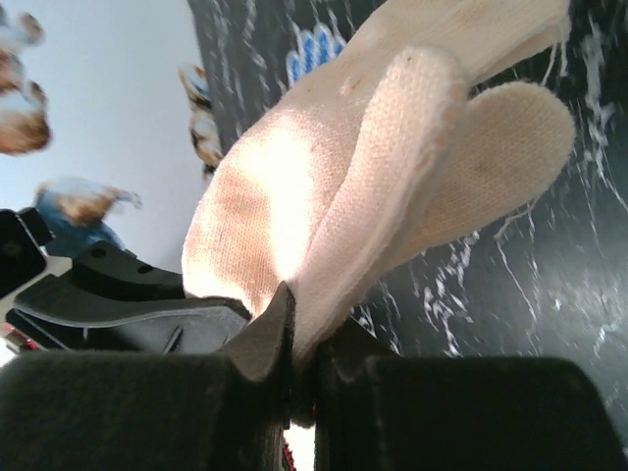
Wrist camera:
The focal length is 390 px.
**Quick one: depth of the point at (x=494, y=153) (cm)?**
The depth is 9.1 centimeters.

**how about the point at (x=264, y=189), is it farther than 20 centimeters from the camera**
no

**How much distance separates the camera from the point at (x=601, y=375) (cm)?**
23.9 centimeters from the camera.

